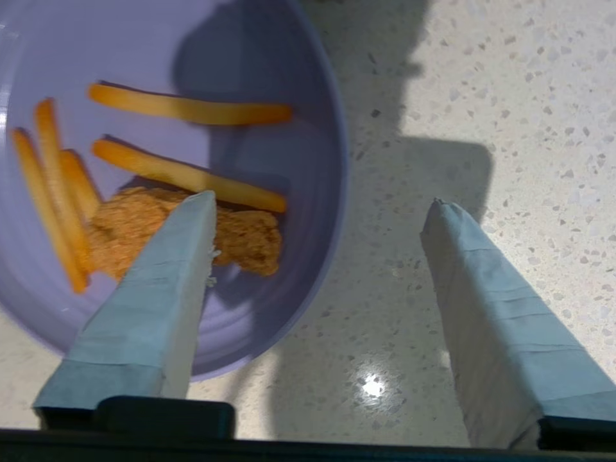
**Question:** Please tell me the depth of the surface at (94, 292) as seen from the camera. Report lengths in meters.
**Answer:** Roughly 0.210 meters from the viewpoint.

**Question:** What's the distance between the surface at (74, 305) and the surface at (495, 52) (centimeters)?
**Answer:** Around 22.8 centimeters, point to point.

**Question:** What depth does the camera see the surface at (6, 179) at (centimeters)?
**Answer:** The depth is 19.9 centimeters.

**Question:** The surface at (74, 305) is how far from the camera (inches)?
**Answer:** Its depth is about 8.3 inches.

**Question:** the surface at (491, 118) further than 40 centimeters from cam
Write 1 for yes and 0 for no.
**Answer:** 0

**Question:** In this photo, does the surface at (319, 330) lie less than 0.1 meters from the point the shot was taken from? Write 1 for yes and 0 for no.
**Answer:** 0

